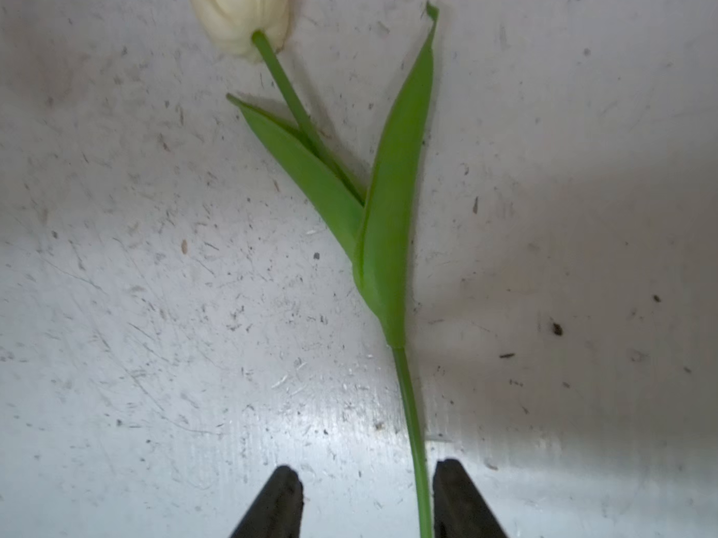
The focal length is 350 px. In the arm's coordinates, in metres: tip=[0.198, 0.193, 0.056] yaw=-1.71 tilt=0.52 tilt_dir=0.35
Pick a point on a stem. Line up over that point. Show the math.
Stem: pixel (261, 42)
Spot straight below the gripper: (392, 420)
Error right in the image ≈ -0.053 m
Error up in the image ≈ 0.142 m
Image right, in the arm's axes = (cos(yaw), sin(yaw)) = (cos(-1.71), sin(-1.71)) = (-0.139, -0.990)
Image up, in the arm's axes = (-sin(yaw), cos(yaw)) = (0.990, -0.139)
Move = error right × image right + error up × image up = -0.053 × (-0.139, -0.990) + 0.142 × (0.990, -0.139) = (0.148, 0.033) m
Target = tip + move = (0.198, 0.193) + (0.148, 0.033) = (0.346, 0.226) m
Length of the move = √(0.148² + 0.033²) = 0.152 m
Lined up to begin with (within 0.02 m)? 0.152 ≥ 0.02, so no
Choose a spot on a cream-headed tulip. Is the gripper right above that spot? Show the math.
Cream-headed tulip: pixel (233, 9)
Spot straight below the gripper: (392, 420)
Error right in the image ≈ -0.062 m
Error up in the image ≈ 0.152 m
Image right, in the arm's axes = (cos(yaw), sin(yaw)) = (cos(-1.71), sin(-1.71)) = (-0.139, -0.990)
Image up, in the arm's axes = (-sin(yaw), cos(yaw)) = (0.990, -0.139)
Move = error right × image right + error up × image up = -0.062 × (-0.139, -0.990) + 0.152 × (0.990, -0.139) = (0.159, 0.040) m
Target = tip + move = (0.198, 0.193) + (0.159, 0.040) = (0.357, 0.233) m
Length of the move = √(0.159² + 0.040²) = 0.164 m
Lined up (within 0.02 m)? 0.164 ≥ 0.02, so no
